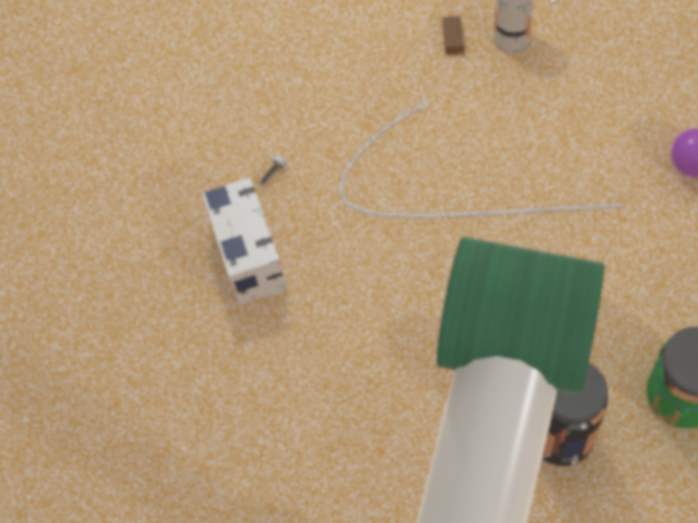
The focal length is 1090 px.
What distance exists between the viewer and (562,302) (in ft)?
1.76

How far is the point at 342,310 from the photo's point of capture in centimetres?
137.0

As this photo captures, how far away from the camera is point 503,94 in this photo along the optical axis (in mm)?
1510

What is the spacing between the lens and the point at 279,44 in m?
1.58

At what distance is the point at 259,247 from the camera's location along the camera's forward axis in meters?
1.33

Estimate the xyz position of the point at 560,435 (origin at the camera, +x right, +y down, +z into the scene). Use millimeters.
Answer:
(228, 188, 1158)

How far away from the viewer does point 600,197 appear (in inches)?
55.84

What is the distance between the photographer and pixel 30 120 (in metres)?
1.55

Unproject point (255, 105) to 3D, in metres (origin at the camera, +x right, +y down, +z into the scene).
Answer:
(-0.129, -0.217, 1.531)

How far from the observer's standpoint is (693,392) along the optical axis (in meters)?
1.17

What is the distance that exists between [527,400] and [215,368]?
0.84m
